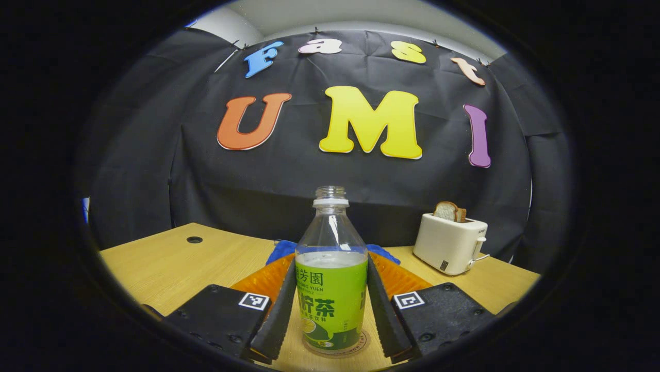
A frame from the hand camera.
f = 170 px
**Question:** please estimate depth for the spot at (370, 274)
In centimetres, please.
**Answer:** 11.4 cm

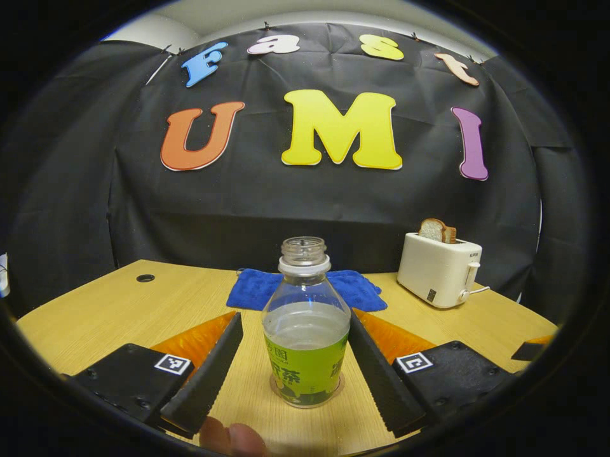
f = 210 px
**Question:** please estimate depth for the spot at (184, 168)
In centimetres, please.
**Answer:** 52.1 cm

